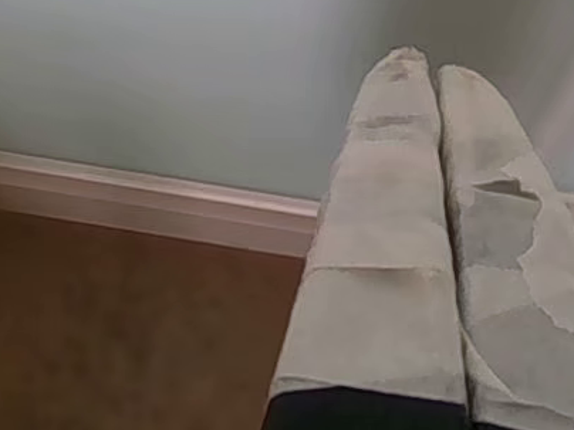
<question>Which lies at a shorter distance from the camera: pixel (391, 13) or pixel (6, 117)?</question>
<answer>Pixel (391, 13) is nearer the lens.</answer>
<question>Where along the depth axis is pixel (47, 355), counting from the camera?</question>
<answer>About 731 millimeters.</answer>
<question>Which sits further from the lens, pixel (114, 307) or pixel (519, 56)?</question>
<answer>Pixel (114, 307) is the more distant one.</answer>
<question>Pixel (155, 189) is how far from the camera?</question>
<answer>It's 713 millimeters away.</answer>
<question>Tell me if pixel (178, 366) is nearer to the camera than 1000 millimeters. Write 1 for yes and 0 for no.</question>
<answer>1</answer>
